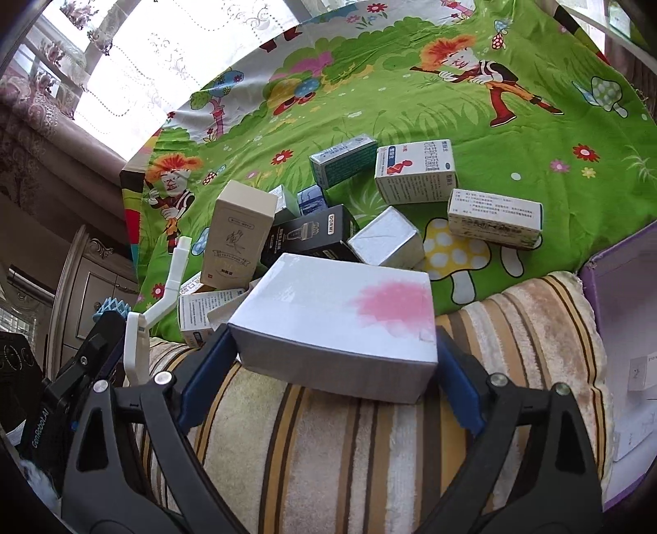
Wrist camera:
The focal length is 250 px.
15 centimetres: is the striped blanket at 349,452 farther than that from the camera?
No.
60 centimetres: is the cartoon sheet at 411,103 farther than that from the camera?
No.
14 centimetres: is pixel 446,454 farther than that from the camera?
No.
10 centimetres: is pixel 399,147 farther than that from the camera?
Yes.
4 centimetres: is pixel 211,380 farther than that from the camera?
Yes.
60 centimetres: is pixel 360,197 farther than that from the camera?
No.
